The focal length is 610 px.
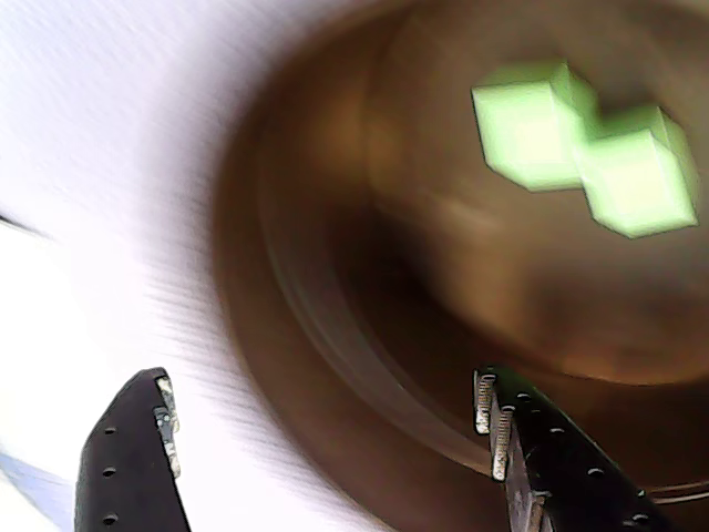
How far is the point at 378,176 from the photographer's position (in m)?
0.206

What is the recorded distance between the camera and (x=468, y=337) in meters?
0.226
